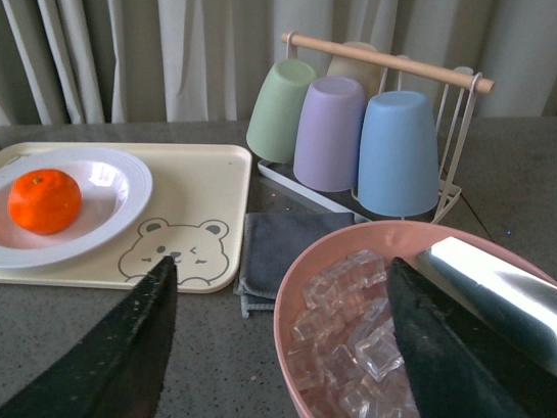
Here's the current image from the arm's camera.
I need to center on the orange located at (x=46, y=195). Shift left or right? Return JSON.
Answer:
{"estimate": "left"}
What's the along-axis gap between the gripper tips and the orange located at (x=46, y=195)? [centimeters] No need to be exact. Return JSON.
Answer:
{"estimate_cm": 29}
